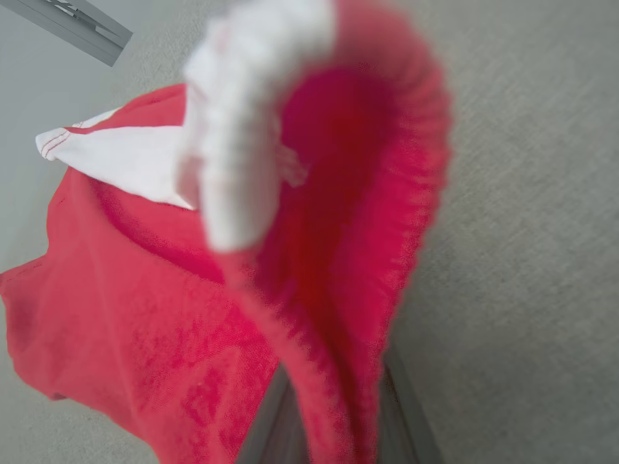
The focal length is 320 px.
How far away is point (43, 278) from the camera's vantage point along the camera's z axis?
23.4 centimetres

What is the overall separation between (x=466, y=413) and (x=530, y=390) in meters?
0.02

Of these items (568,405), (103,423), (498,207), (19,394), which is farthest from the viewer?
(19,394)

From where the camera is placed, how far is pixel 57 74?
22.43 inches

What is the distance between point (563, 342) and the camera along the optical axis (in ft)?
0.24

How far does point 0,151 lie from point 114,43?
30.0 cm

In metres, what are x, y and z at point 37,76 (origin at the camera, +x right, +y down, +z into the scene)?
(-0.448, -0.256, 0.561)

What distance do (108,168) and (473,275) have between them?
8.08 inches

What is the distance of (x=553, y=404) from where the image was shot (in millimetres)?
69

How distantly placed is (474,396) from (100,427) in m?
0.19

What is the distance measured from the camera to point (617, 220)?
7.4 cm

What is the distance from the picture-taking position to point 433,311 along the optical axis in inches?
3.60

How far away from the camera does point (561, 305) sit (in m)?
0.07

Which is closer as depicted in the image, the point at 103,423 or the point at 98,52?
the point at 103,423

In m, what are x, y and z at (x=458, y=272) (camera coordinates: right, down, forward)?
(0.044, 0.012, 0.091)

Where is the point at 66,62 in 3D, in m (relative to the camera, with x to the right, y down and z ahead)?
(-0.398, -0.279, 0.562)

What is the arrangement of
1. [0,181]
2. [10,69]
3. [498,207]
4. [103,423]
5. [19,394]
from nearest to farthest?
1. [498,207]
2. [103,423]
3. [19,394]
4. [10,69]
5. [0,181]

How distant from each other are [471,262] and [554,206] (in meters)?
0.03

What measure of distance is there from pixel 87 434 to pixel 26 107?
0.64 meters

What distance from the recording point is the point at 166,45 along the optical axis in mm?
264

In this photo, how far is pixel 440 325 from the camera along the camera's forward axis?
0.292 feet

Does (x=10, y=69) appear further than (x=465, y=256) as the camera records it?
Yes

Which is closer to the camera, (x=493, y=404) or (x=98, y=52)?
(x=493, y=404)
